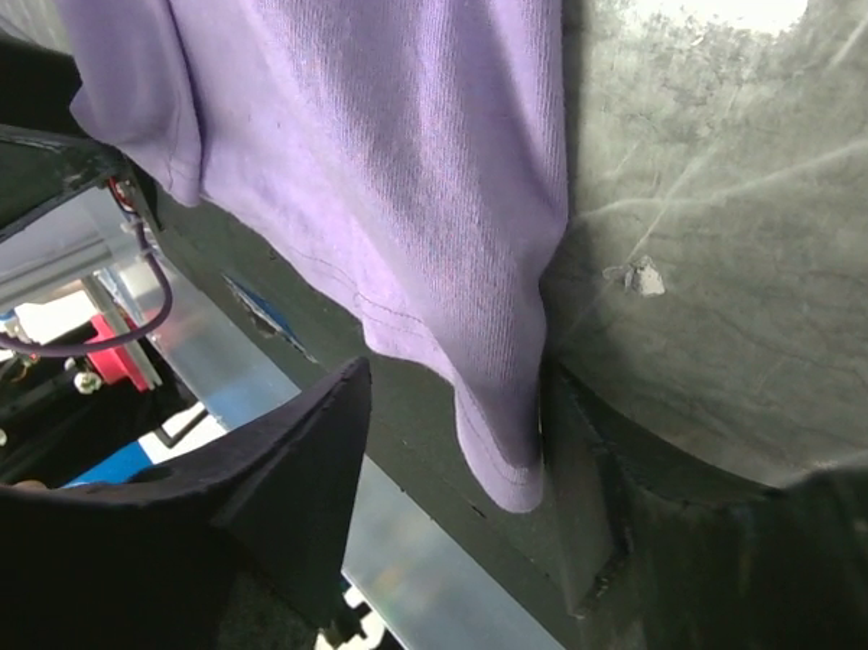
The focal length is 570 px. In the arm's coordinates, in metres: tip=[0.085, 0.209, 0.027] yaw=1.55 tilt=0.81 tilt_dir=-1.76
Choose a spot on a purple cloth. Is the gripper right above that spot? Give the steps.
Purple cloth: at (364, 104)
Where the gripper would land: (453, 370)
Offset right in the image ≈ -0.012 m
Offset up in the image ≈ 0.072 m
Image right, in the arm's axes = (cos(yaw), sin(yaw)) = (cos(1.55), sin(1.55)) = (0.021, 1.000)
Image up, in the arm's axes = (-sin(yaw), cos(yaw)) = (-1.000, 0.021)
Move = offset right × image right + offset up × image up = -0.012 × (0.021, 1.000) + 0.072 × (-1.000, 0.021) = (-0.072, -0.010) m
Target = tip + move = (0.085, 0.209) + (-0.072, -0.010) = (0.013, 0.199) m
Distance to move = √((-0.072)² + (-0.010)²) = 0.073 m
Lined up (within 0.02 m)? 0.073 ≥ 0.02, so no
